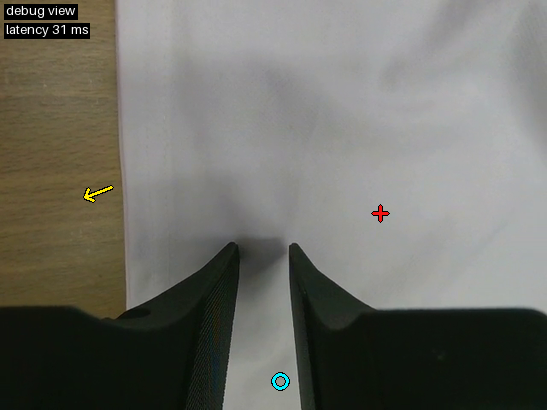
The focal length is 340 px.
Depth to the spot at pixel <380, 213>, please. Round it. around 17 cm
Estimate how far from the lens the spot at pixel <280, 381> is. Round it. around 18 cm
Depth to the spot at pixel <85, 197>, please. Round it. around 13 cm
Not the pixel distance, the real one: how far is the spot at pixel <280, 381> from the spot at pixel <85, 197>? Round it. around 14 cm
